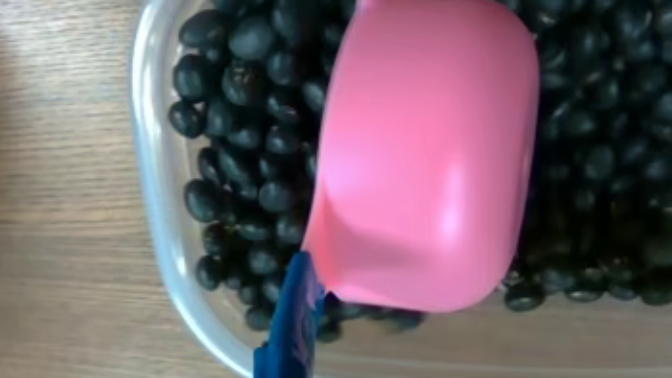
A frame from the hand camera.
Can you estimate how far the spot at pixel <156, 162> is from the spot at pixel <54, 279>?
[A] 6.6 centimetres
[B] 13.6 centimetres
[B] 13.6 centimetres
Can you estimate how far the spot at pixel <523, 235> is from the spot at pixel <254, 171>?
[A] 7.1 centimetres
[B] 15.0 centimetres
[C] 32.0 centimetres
[A] 7.1 centimetres
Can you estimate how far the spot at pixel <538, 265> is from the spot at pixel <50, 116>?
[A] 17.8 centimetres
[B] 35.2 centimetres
[A] 17.8 centimetres
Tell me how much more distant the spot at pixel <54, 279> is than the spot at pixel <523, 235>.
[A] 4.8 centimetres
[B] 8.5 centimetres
[B] 8.5 centimetres
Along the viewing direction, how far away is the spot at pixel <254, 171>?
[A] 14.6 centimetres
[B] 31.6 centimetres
[A] 14.6 centimetres
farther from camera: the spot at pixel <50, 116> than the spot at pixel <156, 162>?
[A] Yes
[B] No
[A] Yes
